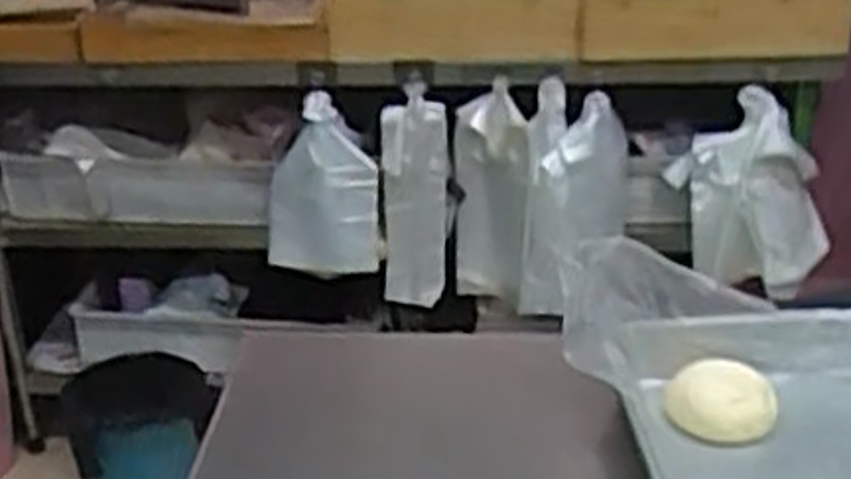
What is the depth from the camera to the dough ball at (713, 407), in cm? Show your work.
Opposite edges: (662, 402), (778, 402)
Actual size parallel to the image plane ≈ 8.4 cm
Apparent size = 778 − 662 = 116 px
Focal length ≈ 1240 px
Depth = focal length × actual size ÷ apparent size = 1240 × 8.4 ÷ 116 = 89.8 cm
